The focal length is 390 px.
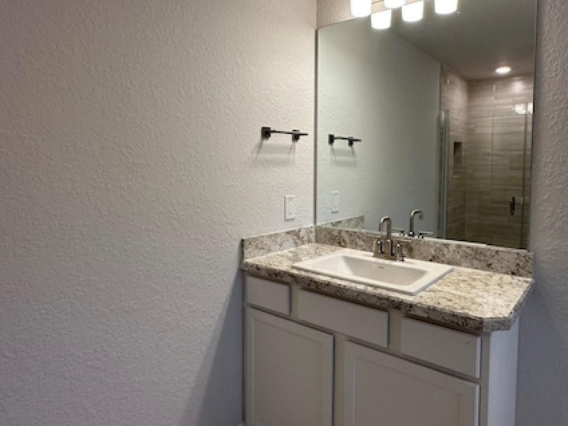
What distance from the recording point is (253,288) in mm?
1808

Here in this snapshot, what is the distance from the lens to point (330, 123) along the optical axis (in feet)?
6.87

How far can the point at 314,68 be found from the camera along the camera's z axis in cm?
204

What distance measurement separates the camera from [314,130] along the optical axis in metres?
2.08

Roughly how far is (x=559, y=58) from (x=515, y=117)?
0.86ft

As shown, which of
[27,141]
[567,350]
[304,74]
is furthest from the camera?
[304,74]

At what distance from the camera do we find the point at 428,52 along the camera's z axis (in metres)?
1.84

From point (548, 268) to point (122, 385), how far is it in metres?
1.64

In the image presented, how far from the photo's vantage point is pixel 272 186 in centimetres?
192

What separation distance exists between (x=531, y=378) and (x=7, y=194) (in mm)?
1944

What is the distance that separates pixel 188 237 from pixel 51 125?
63 cm

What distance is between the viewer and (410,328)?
4.31 ft

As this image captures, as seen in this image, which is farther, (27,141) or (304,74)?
(304,74)

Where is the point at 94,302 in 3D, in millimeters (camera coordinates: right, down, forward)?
(-627, 291, 1360)

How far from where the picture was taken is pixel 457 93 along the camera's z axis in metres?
1.77

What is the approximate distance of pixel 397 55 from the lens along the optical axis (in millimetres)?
1961

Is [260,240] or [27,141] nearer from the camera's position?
[27,141]

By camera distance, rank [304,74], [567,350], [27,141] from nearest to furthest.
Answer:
1. [27,141]
2. [567,350]
3. [304,74]

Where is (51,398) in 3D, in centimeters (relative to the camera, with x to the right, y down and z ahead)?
(-72, 57, 129)

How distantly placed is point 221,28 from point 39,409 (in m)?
1.50

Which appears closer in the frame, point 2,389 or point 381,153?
point 2,389

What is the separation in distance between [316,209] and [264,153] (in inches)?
18.9

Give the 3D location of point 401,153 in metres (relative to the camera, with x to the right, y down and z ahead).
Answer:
(0.63, -0.32, 2.03)
